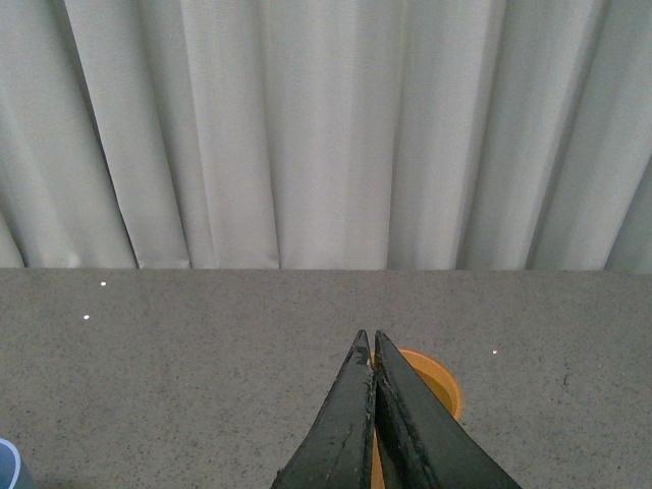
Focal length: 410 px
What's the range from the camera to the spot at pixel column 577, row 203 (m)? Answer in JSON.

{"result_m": 0.624}

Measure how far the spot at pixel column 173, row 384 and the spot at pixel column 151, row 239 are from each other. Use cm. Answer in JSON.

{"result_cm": 25.0}

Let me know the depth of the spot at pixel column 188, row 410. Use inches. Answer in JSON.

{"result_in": 16.1}

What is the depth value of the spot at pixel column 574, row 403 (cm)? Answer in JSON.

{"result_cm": 41.5}

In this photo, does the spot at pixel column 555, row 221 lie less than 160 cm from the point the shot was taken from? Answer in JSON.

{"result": true}

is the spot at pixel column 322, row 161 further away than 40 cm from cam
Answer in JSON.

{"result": true}

